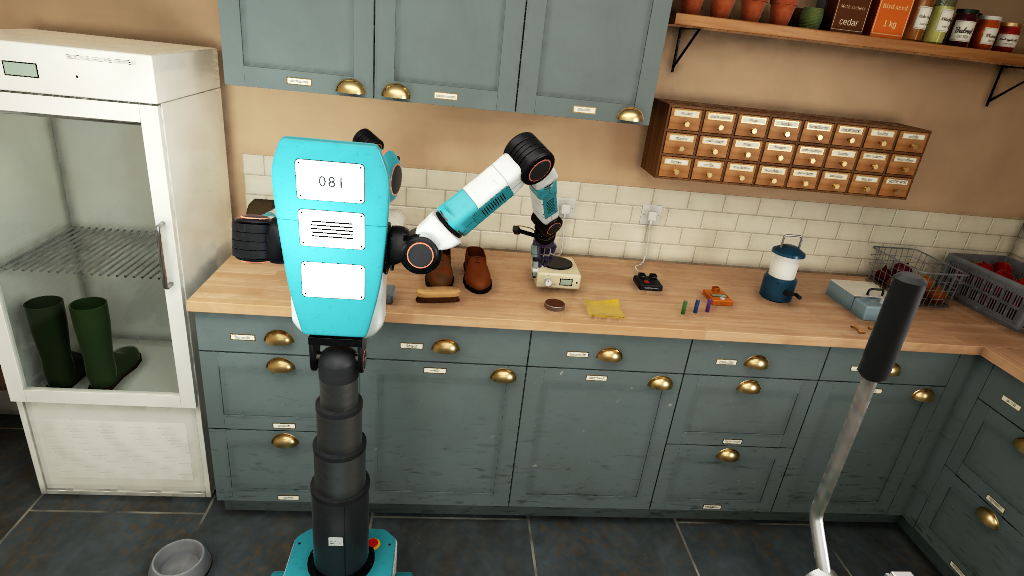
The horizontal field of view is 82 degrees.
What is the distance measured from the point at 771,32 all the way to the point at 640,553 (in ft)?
6.246

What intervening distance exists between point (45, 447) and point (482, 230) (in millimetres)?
1768

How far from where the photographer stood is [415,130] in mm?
2232

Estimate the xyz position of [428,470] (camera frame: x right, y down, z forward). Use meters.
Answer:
(-0.302, 0.660, 2.148)

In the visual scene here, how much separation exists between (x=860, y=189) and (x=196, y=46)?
8.046ft

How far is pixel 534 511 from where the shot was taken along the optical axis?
7.677ft

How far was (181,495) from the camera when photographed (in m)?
2.247

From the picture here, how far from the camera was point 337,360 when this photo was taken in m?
1.485

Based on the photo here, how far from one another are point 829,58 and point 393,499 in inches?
91.28

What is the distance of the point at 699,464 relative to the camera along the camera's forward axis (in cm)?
223.8

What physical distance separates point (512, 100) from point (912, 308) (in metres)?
1.542

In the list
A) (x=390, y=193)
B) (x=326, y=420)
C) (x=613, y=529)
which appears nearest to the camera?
(x=390, y=193)

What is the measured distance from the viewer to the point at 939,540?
224.1 cm

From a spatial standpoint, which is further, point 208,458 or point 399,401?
point 208,458

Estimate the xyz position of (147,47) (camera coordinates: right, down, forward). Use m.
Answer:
(-1.105, -0.729, 1.802)

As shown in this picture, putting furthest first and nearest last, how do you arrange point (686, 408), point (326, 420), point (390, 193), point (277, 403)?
point (686, 408) > point (277, 403) > point (326, 420) > point (390, 193)

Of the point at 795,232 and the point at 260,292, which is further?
the point at 795,232

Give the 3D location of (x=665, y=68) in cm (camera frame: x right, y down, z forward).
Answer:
(57.1, -81.7, 221.2)

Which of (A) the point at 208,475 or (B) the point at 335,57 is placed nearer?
(B) the point at 335,57

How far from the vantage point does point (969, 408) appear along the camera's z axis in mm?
2150

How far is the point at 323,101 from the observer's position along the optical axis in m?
2.164

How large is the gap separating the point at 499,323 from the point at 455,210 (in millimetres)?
560

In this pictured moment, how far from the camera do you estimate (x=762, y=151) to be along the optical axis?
217.4 cm
